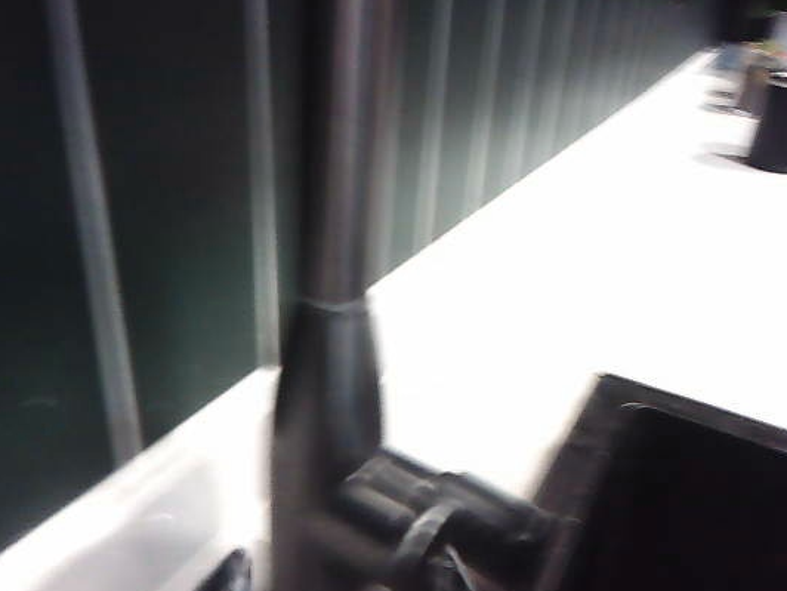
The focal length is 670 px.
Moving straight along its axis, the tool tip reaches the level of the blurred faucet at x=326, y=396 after 3.4 inches.
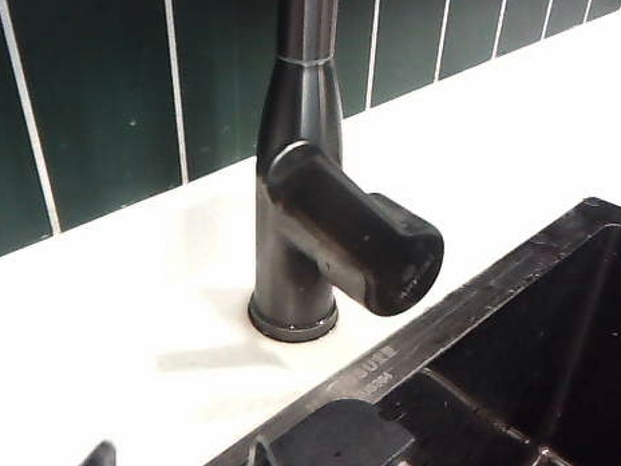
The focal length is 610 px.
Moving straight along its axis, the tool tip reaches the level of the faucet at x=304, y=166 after 6.7 inches.
